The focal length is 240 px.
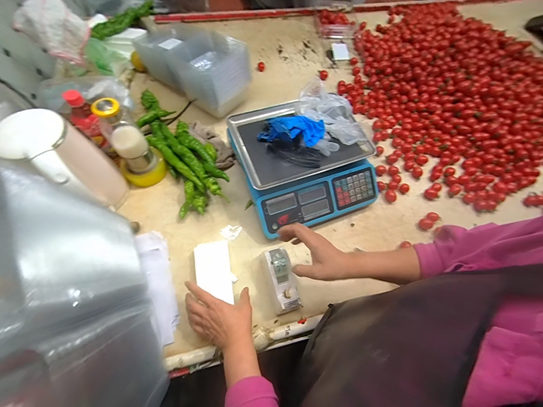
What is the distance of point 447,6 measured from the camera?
1125 mm

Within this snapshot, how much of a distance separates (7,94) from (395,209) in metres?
0.946

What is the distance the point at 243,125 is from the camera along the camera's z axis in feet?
2.040

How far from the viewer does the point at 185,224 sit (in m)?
0.613

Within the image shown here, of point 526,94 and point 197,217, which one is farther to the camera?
point 526,94

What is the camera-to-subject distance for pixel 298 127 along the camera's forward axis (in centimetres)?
56.5

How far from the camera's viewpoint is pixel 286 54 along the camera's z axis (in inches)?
38.36

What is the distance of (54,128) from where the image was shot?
44.3 centimetres

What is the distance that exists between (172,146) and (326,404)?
626mm

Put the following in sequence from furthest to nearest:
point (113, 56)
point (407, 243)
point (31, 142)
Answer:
point (113, 56) → point (407, 243) → point (31, 142)

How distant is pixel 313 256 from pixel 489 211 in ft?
2.031

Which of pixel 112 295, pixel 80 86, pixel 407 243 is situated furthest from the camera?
pixel 80 86

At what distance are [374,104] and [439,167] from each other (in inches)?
11.89

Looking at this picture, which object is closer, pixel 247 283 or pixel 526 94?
pixel 247 283

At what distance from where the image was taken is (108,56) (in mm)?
804

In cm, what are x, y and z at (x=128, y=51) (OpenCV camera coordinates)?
(-51.0, -54.2, 85.2)

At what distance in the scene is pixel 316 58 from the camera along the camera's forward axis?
974 mm

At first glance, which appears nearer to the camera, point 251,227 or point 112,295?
point 112,295

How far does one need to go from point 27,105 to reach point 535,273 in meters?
0.870

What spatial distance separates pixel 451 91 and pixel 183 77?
2.916ft

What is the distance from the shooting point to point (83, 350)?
263 millimetres

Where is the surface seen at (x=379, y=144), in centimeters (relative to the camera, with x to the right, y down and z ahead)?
(34.8, -18.9, 76.8)

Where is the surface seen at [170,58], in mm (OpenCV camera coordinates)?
(-280, -405, 664)
